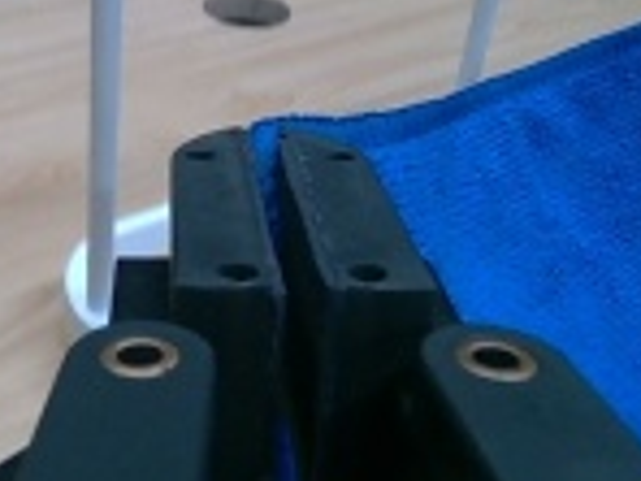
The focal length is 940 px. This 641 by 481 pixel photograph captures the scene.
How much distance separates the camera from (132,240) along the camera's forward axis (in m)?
0.311

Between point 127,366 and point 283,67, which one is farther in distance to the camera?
point 283,67

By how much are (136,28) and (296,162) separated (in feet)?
1.336

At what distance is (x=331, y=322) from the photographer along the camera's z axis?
0.079 meters

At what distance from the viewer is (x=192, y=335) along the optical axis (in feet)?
0.243

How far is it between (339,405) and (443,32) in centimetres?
47.3

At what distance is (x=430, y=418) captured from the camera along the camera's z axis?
7.2 centimetres

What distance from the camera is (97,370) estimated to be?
0.227 feet

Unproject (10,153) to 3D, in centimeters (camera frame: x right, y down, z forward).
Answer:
(-12.9, -3.6, 37.7)

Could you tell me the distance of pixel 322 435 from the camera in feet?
0.272

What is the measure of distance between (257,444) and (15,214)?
0.939ft

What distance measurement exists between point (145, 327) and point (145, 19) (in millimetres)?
443

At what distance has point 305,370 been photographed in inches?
3.35

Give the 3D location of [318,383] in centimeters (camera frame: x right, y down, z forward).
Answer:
(-0.1, 1.2, 8.2)

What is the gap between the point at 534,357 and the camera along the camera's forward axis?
7.5 centimetres

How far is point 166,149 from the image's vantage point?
39.7cm

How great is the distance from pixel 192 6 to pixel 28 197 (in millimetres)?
200

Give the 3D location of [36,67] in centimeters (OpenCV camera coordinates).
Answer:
(-13.7, -8.3, 43.6)
